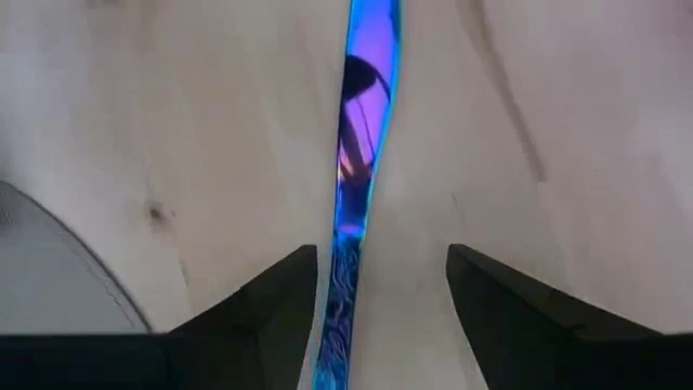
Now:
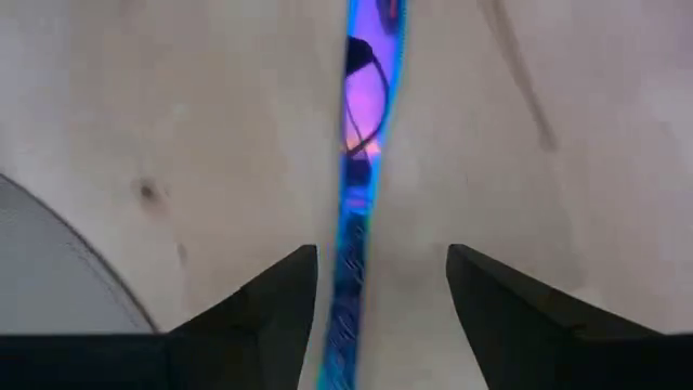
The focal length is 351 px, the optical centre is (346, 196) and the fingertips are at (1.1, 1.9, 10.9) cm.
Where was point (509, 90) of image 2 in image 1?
[498, 115]
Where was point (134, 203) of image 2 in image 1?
[143, 223]
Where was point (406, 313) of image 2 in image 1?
[398, 321]
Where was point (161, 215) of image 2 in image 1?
[168, 235]
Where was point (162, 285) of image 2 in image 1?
[163, 294]
